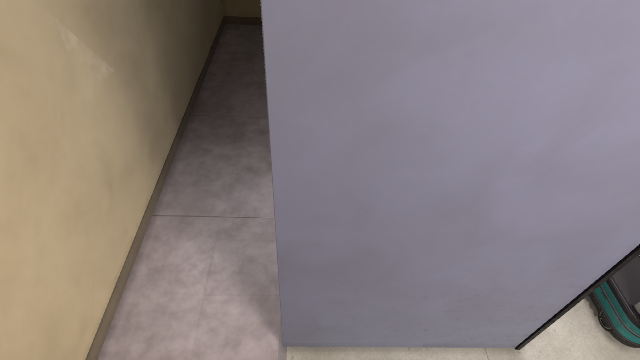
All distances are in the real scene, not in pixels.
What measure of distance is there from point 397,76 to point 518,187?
573 millimetres

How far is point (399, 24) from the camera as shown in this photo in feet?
2.47

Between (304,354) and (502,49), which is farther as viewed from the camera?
(304,354)

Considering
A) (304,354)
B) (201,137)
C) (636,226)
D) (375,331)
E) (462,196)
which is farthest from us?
(201,137)

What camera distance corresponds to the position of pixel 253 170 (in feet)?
9.89

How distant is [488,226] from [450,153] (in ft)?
1.33

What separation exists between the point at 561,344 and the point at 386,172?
75.28 inches

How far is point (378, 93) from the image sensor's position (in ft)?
2.86

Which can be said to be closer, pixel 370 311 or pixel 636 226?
pixel 636 226

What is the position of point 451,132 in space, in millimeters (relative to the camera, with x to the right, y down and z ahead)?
(343, -124, 962)

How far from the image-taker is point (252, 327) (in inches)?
84.13

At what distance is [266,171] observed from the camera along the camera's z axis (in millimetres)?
3014

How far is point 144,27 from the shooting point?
8.108ft

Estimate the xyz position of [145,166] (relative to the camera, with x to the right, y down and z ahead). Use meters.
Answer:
(-1.205, -0.093, 2.542)

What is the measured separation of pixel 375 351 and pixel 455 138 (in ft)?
5.06

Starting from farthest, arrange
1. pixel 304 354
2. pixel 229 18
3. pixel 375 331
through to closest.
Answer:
pixel 229 18, pixel 304 354, pixel 375 331

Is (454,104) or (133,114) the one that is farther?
(133,114)

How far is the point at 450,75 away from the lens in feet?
2.76

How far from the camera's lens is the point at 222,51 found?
434.0 centimetres

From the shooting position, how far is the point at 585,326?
7.350 ft

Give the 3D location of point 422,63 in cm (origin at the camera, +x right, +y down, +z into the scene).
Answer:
(22.8, -25.9, 81.8)

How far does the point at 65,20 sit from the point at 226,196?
1.49 m

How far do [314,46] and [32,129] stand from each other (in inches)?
52.73
